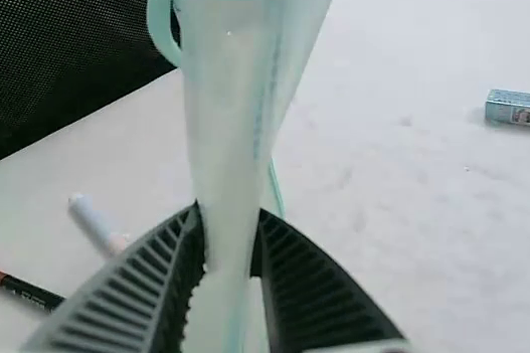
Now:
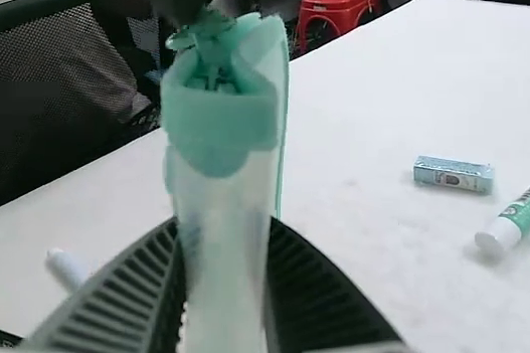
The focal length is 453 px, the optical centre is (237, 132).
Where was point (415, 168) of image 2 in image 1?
[488, 104]
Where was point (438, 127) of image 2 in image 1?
[515, 55]
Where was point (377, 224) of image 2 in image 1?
[441, 171]
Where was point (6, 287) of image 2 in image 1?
[27, 233]
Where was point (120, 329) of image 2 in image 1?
on the gripper
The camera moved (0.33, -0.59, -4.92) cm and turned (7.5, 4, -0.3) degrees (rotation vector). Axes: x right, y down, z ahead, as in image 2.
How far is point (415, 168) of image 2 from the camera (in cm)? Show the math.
Same point in image 1: (488, 104)
Lens distortion: small
Corrected for the turn = (488, 104) rotated by (-7.5, -4, 0.3) degrees = (448, 165)
Parallax in x = 448 − 415 = 33 px
Pixels from centre = 448 − 237 = 211 px
Depth = (focal length × move right − pixels from centre × move ahead) / parallax = (453 × 0.33 − 211 × (-4.92)) / 33 = (149.49 − (-1038.12)) / 33 = 1187.61 / 33 = 36.0 cm
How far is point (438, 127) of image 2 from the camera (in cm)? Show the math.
Same point in image 1: (515, 55)
Lens distortion: small
Corrected for the turn = (515, 55) rotated by (-7.5, -4, 0.3) degrees = (470, 118)
Parallax in x = 470 − 438 = 32 px
Pixels from centre = 470 − 237 = 233 px
Depth = (focal length × move right − pixels from centre × move ahead) / parallax = (453 × 0.33 − 233 × (-4.92)) / 32 = (149.49 − (-1146.36)) / 32 = 1295.85 / 32 = 40.5 cm
